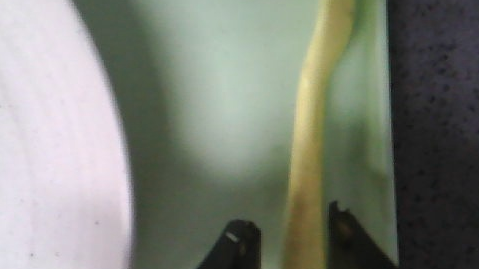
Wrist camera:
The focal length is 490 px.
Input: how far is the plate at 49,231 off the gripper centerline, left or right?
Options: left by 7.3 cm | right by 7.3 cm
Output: left by 7.3 cm
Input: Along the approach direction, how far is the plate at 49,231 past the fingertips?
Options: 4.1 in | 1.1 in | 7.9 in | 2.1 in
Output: 1.1 in
